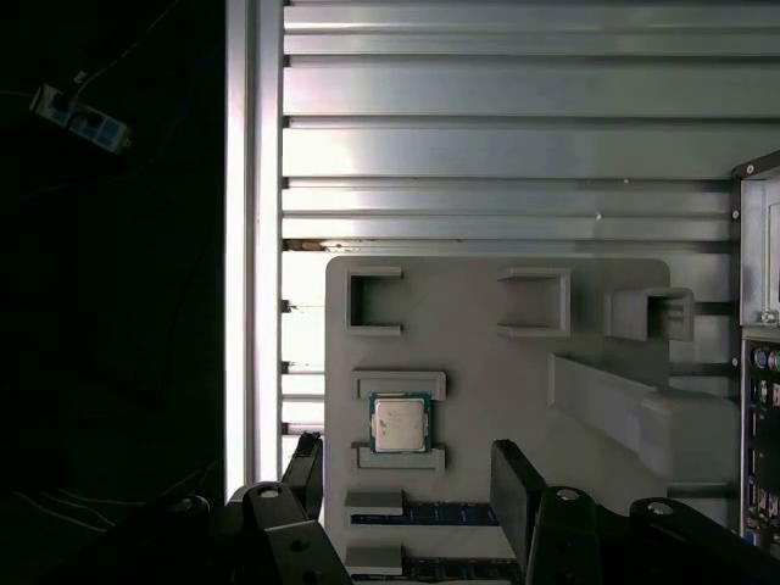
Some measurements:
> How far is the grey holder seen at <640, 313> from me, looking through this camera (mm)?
266 mm.
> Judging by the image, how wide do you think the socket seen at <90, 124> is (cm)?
7.3 cm.
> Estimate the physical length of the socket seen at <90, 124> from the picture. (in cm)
25.6 cm.
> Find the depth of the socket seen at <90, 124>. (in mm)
1149 mm.
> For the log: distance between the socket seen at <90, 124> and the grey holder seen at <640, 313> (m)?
1.302 m.
